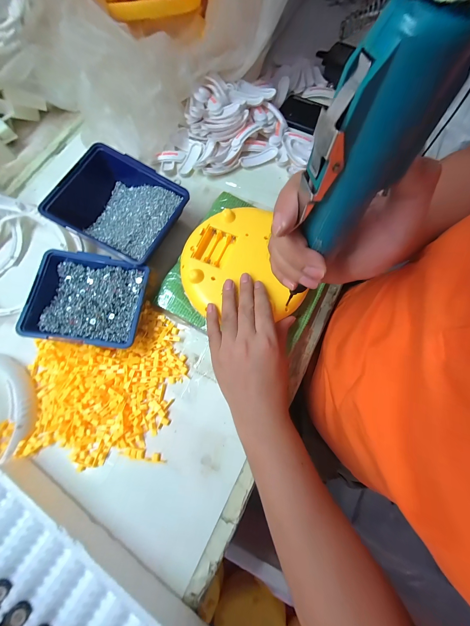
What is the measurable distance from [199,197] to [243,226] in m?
0.140

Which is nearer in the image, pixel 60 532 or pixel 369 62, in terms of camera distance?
pixel 369 62

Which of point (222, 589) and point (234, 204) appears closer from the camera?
point (234, 204)

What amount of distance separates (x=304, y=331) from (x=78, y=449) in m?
0.338

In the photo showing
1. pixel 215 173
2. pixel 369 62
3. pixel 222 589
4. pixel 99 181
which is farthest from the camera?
pixel 222 589

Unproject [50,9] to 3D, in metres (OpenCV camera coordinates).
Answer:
(-0.293, -0.481, 0.362)

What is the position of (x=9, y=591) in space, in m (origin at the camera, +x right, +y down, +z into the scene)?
(-0.239, 0.295, 0.242)

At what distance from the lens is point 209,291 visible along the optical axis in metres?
0.301

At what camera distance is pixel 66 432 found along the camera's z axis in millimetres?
298

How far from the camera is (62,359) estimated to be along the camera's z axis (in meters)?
0.319

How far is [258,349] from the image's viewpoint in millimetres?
243

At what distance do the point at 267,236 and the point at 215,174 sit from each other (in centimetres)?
18.8

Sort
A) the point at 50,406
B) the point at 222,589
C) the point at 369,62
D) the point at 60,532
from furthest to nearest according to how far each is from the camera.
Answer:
the point at 222,589 > the point at 50,406 > the point at 60,532 > the point at 369,62

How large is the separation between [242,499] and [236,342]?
0.197m

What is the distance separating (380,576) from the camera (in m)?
0.193

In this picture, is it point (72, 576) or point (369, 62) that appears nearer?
point (369, 62)

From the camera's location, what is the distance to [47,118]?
46.0cm

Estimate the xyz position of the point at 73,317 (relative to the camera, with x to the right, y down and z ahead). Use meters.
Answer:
(-0.216, 0.006, 0.306)

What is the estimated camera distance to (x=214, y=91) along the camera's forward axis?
0.403m

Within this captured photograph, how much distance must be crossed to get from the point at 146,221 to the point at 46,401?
287 millimetres

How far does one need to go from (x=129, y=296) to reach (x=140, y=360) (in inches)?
3.54

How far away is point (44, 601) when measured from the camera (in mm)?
240

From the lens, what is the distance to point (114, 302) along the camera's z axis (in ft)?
1.031
